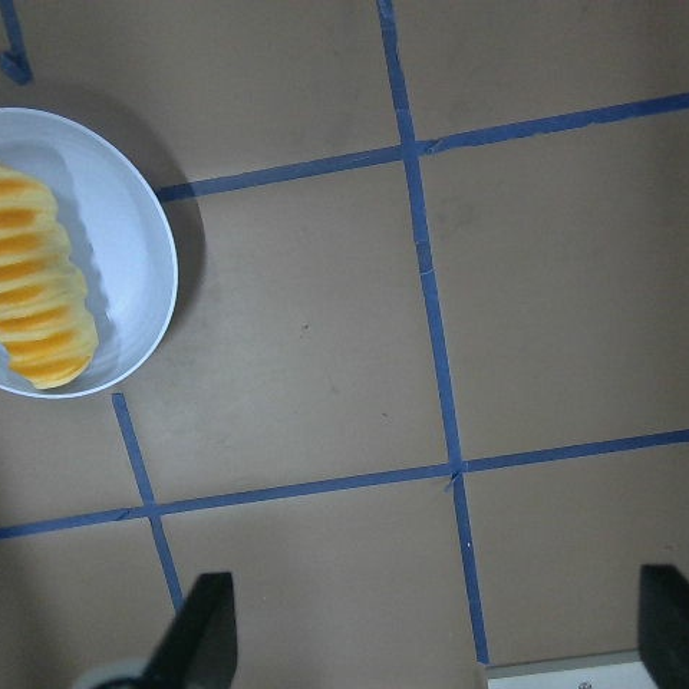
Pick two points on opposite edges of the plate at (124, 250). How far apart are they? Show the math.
True span ≈ 19.8 cm
Edges: (49, 114), (49, 398)
Span in pixels = 398 - 114 = 284 px
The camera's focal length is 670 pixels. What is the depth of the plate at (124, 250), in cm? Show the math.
Depth = focal length · true span / span in pixels = 670 · 19.8 / 284 = 46.7 cm
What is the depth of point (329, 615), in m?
0.559
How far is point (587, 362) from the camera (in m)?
0.489
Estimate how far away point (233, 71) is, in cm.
43.9
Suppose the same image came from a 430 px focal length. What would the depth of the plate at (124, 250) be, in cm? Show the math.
Depth = focal length · true span / span in pixels = 430 · 19.8 / 284 = 30.0 cm
